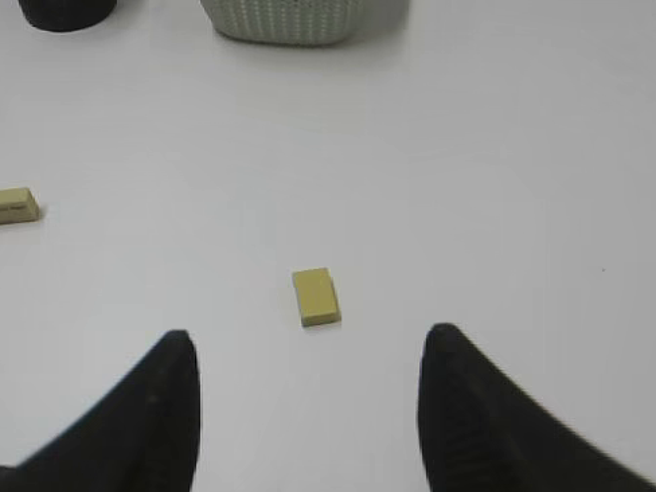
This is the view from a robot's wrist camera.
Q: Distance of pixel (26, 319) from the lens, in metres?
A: That's 0.377 metres.
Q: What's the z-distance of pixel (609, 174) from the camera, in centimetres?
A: 44.3 centimetres.
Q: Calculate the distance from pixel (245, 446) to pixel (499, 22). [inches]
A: Estimated: 15.5 inches.
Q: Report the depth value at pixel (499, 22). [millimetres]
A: Roughly 540 millimetres from the viewpoint.
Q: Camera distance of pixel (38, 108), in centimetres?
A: I'd estimate 48.0 centimetres.
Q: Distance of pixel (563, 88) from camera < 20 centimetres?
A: No
